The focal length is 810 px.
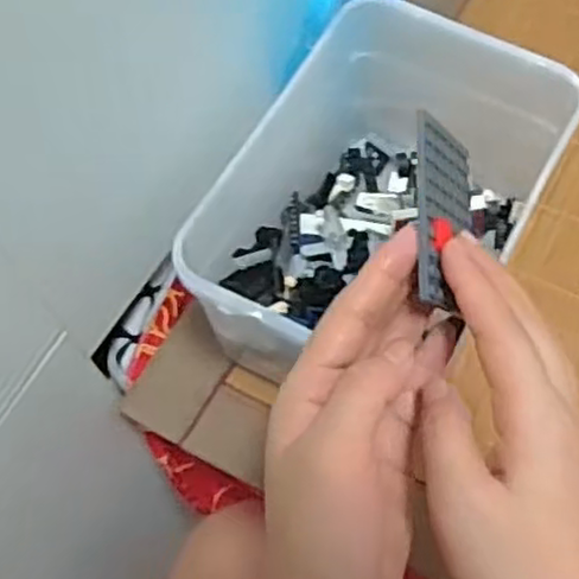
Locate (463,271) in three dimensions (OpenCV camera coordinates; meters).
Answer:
(0.067, -0.007, 0.307)

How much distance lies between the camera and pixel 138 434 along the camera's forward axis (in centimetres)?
51.6

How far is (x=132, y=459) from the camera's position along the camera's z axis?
0.515 meters

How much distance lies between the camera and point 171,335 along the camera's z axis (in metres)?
0.512

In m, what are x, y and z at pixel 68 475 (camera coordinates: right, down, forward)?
(-0.125, 0.106, 0.470)

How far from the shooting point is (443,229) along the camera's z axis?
323 millimetres

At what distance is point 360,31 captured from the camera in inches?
19.24

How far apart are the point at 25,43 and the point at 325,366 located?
33.4cm

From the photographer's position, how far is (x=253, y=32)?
2.137ft

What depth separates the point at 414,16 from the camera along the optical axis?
0.472 metres

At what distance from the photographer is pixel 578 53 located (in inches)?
23.84

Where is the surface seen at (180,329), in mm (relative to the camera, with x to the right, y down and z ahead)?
(-66, 26, 514)

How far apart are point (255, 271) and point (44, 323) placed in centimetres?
11.7

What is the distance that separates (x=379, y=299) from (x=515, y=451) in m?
0.080

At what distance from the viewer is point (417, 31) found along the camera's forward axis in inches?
18.71
